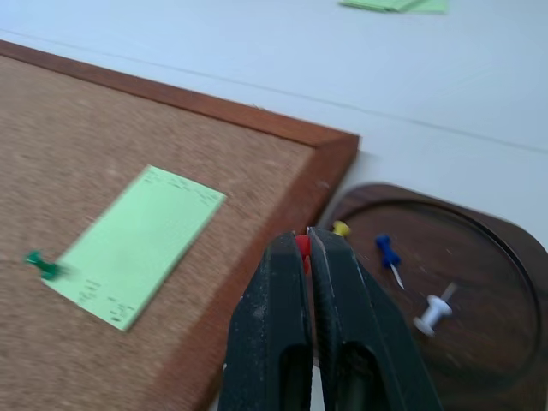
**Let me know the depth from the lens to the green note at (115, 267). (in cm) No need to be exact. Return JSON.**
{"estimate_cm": 15}

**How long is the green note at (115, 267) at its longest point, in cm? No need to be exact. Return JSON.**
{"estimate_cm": 8}

